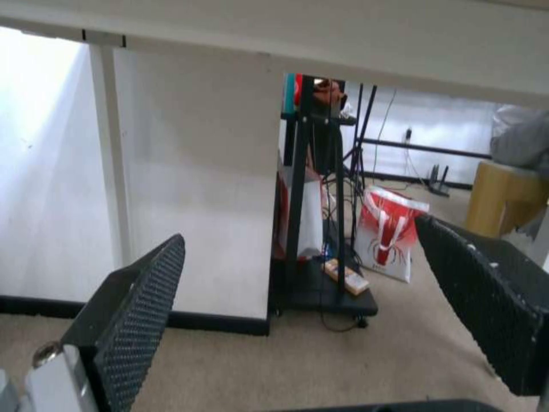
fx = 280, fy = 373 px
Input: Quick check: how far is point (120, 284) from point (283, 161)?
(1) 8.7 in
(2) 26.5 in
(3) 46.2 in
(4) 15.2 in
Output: 3
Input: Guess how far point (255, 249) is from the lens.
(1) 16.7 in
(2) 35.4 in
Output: 2
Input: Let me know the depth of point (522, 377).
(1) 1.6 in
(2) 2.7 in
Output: 2
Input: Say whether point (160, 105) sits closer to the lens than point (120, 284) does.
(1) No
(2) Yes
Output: 1
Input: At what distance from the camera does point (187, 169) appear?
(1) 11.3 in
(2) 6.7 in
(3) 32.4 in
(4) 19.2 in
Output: 3
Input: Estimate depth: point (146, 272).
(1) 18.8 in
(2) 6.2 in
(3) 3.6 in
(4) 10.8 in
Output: 3
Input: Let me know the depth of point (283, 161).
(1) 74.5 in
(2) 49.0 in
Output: 2
